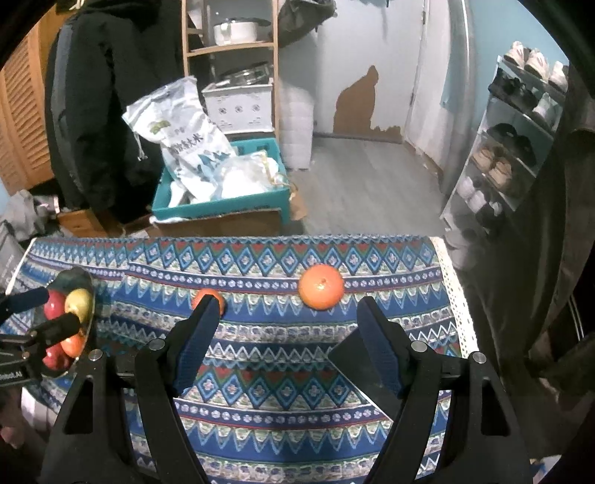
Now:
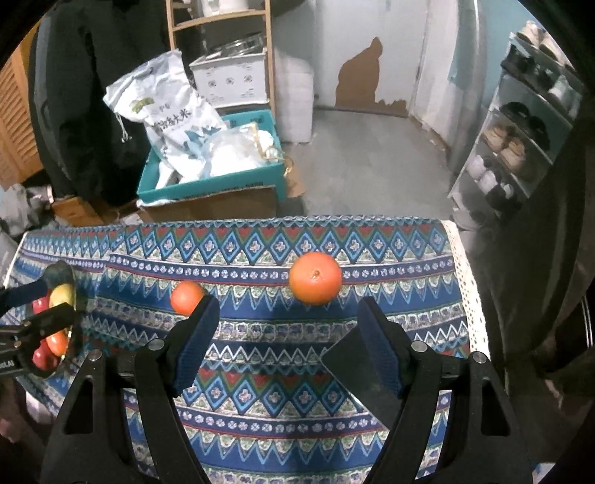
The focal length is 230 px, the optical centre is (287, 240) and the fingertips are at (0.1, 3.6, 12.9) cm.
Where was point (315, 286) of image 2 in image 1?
[322, 292]
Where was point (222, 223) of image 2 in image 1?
[237, 239]
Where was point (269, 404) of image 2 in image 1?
[282, 398]
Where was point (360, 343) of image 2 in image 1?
[361, 344]
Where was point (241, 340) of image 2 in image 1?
[256, 341]
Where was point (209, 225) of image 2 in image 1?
[226, 241]
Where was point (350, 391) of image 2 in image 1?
[355, 385]
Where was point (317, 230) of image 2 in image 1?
[321, 246]
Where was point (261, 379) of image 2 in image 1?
[274, 376]
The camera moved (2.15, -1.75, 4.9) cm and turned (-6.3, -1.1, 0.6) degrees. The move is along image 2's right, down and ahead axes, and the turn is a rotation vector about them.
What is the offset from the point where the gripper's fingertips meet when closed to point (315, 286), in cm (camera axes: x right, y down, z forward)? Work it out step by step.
Same point in image 1: (322, 292)
Lens distortion: small
With the camera's turn undone = (322, 292) rotated by (6.3, 1.1, -0.6) degrees = (326, 266)
Shift in y = 266 - 286 = -20 px
Pixels from centre = 266 - 240 = 26 px
Depth = (focal length × move down - pixels from centre × move ahead) / shift = (230 × (-1.75) - 26 × 4.9) / (-20) = (-402.5 - 127.4) / (-20) = -529.9 / (-20) = 26.5 cm
Right of the camera = (x - centre x) × depth / focal length = (315 - 287) × 26.5 / 230 = 3.2 cm
Down from the camera = (y - centre y) × depth / focal length = (286 - 240) × 26.5 / 230 = 5.3 cm
Offset = (right, down, depth) - fingertips = (3.2, 5.3, 26.5) - (0.1, 3.6, 12.9) = (3.1, 1.7, 13.6) cm
Between the fingers? no
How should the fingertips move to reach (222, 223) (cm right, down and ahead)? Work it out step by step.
Same point in image 1: (237, 239)
Lens distortion: too large to triangulate
Estimated depth ≈ 34.8 cm
Right of the camera ≈ -10.2 cm
Down from the camera ≈ -2.8 cm
Offset = (right, down, depth) - fingertips = (-10.2, -2.8, 34.8) - (0.1, 3.6, 12.9) = (-10.3, -6.4, 21.9) cm
Between the fingers? no
